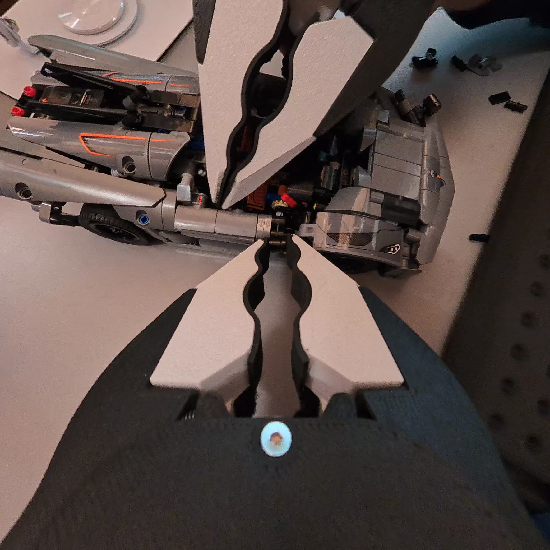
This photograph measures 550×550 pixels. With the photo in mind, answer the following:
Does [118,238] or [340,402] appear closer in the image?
[340,402]

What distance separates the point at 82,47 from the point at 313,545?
0.820 ft

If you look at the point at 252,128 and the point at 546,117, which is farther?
the point at 546,117

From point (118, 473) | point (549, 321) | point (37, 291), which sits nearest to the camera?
point (118, 473)

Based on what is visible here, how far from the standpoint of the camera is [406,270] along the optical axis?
155 mm

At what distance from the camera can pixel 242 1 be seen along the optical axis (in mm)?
92

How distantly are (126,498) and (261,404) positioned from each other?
139 millimetres

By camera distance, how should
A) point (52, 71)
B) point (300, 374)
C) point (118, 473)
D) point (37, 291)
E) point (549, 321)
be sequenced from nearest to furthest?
point (118, 473)
point (300, 374)
point (52, 71)
point (549, 321)
point (37, 291)

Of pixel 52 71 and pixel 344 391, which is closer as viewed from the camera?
pixel 344 391

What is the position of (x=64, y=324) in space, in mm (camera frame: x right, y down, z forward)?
(-154, 36, 187)

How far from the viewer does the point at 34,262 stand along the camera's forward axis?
0.197 meters

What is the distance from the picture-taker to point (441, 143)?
16.1 centimetres

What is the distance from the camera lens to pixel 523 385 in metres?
0.150

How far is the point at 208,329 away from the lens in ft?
0.258

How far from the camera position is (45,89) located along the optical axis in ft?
0.473

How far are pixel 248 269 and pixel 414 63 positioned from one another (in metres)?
0.263

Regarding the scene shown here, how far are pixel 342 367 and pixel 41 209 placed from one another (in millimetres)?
187

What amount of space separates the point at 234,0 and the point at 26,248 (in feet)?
0.739

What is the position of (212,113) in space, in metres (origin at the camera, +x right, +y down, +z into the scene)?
(-0.029, -0.075, 0.114)

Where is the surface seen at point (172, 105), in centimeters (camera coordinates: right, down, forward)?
(-5.8, -9.6, 13.8)

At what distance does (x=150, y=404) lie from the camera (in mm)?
60

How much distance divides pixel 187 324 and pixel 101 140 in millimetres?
125

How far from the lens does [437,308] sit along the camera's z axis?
181 millimetres
